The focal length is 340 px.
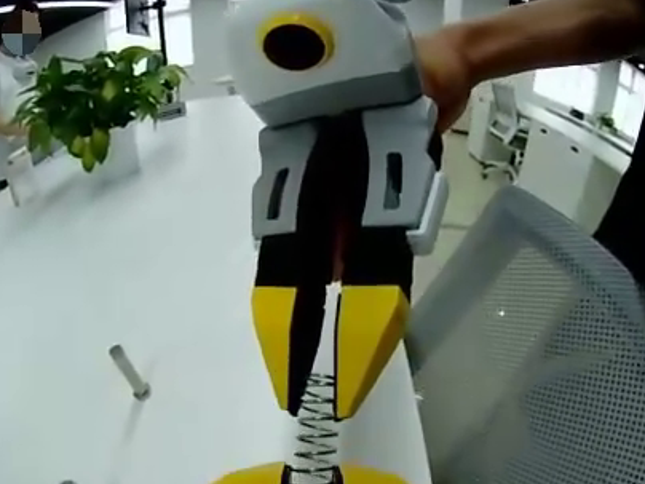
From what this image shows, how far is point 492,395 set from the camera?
0.239 meters

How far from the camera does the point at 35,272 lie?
381 millimetres

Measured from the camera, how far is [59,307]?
31.8 centimetres

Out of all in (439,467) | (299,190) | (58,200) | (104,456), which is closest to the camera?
(299,190)

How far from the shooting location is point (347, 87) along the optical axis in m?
0.128

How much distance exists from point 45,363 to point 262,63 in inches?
13.72

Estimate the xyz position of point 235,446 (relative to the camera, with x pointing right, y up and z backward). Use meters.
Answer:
(-0.063, -0.143, -0.202)

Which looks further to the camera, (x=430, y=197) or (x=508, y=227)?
(x=508, y=227)

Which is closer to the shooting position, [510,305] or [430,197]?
[430,197]

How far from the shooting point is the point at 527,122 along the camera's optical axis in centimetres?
237.2

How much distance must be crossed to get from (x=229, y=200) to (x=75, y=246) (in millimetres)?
264

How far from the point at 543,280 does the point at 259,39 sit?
231mm

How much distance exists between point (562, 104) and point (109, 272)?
19.646 ft

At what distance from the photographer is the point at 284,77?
0.126 m

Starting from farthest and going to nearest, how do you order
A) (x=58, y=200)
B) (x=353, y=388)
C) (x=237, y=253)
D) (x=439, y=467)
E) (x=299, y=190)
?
(x=58, y=200) > (x=237, y=253) > (x=439, y=467) > (x=299, y=190) > (x=353, y=388)

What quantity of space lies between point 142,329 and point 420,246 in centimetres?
29.1

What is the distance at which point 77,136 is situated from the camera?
20.05 inches

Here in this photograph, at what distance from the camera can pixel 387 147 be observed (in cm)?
13.2

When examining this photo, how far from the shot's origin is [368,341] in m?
0.104

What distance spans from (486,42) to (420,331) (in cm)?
25.4

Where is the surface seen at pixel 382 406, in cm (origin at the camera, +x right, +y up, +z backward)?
(4.7, -12.5, -23.5)

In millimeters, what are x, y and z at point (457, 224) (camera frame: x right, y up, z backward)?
(869, 140, -2074)
